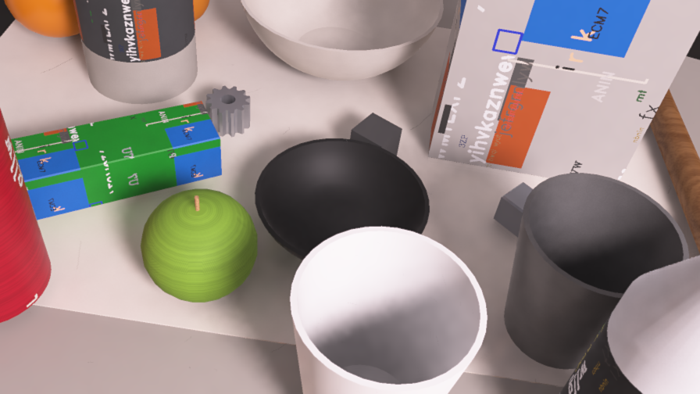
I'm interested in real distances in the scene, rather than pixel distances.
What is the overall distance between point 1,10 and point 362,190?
6.492ft

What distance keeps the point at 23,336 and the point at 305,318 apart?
181mm

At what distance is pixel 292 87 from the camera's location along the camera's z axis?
59.4 cm

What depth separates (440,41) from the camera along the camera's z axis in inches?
26.20

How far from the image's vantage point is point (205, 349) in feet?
1.361

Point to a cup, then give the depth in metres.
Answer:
(591,248), 0.443 metres

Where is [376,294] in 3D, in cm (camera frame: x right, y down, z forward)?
(1.4, 5.2, 37.6)

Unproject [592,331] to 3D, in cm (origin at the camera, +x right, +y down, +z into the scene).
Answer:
(13.3, 7.3, 38.5)

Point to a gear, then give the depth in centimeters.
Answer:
[229,110], 52.9 centimeters

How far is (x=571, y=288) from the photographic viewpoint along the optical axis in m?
0.362

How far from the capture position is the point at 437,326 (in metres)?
0.365

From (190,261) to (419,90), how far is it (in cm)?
29.3

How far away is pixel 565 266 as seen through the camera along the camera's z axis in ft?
1.500

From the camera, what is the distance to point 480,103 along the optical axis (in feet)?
1.662

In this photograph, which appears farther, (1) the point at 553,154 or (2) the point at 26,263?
(1) the point at 553,154

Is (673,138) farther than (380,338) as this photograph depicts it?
Yes

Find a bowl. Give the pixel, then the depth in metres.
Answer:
[337, 193], 0.508 metres

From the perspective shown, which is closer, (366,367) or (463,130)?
(366,367)

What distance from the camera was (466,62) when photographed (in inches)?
19.05

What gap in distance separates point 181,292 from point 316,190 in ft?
0.452
